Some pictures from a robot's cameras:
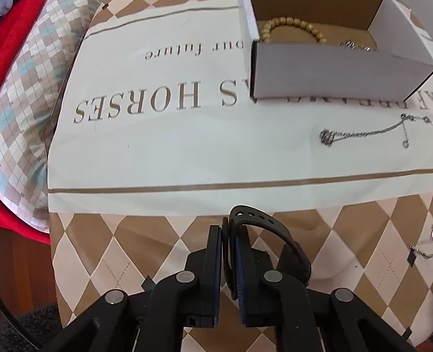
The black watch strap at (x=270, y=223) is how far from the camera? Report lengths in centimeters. From the lens, the black watch strap at (x=270, y=223) is about 12.3 cm away.
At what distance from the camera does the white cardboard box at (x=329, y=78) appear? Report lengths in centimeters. The distance between the lens and the white cardboard box at (x=329, y=78) is 16.2 cm.
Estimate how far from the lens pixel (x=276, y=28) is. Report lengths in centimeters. Pixel (x=276, y=28) lies at roughly 21.3 cm from the camera.
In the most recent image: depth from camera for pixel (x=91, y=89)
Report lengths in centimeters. Measured from the camera, pixel (x=91, y=89) is 21.8 cm away.
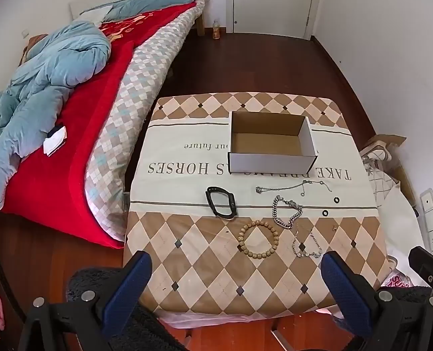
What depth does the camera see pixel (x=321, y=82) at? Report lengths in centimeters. Along the camera's viewing axis, pixel (x=321, y=82) is 132.7 cm out.
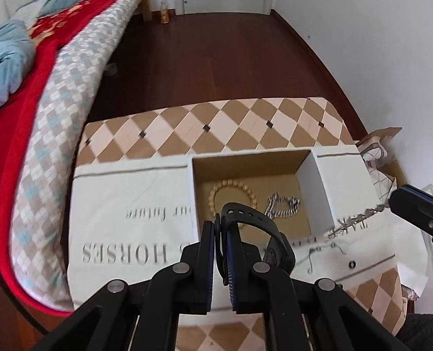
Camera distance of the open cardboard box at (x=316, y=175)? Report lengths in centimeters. The distance from the camera to the open cardboard box at (x=316, y=175) comes out to 27.1 cm.
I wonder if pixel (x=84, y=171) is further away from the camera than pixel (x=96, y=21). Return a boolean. False
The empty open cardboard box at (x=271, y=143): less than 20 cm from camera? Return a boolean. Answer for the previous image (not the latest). False
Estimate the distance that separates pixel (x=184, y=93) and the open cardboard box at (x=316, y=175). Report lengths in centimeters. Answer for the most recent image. The estimated distance from the open cardboard box at (x=316, y=175) to pixel (x=184, y=93) is 92.3 cm.
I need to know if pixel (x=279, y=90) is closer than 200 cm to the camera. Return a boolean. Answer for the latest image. True
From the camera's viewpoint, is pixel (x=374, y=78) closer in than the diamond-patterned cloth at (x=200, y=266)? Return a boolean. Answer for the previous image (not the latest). False
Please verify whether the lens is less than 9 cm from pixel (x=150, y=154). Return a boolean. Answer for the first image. False
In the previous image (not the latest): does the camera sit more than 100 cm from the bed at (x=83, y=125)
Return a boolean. False
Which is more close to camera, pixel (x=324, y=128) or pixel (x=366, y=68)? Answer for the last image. Of pixel (x=324, y=128) and pixel (x=366, y=68), the one in front from the camera's view is pixel (x=324, y=128).
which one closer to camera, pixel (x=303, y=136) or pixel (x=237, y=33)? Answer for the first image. Between pixel (x=303, y=136) and pixel (x=237, y=33), the one closer to the camera is pixel (x=303, y=136).
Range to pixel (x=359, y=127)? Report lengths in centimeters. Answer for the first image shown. Seen from the camera, pixel (x=359, y=127) lies at a depth of 17.9 cm.
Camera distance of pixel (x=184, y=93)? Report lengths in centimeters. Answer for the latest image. The estimated depth of pixel (x=184, y=93) from the camera is 102.8 cm.
